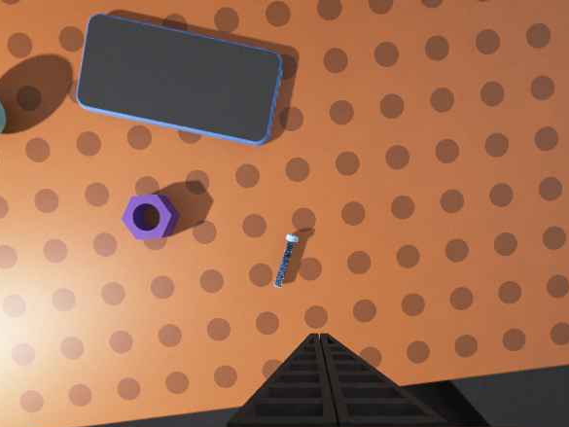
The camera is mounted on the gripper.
> How far sideways must you move the gripper to be aligned with the phone? Reply in plain English.
Laterally, the phone lies away from the gripper tips by 3.9 inches to the left.
> Forward gap along the gripper's axis between gripper tips and the bolt? Reply in plain English.
The gripper's remaining advance to be level with the bolt is 3.7 inches.
> 9 inches forward along the gripper axis — would that still leave it short of the phone? True or false?
False.
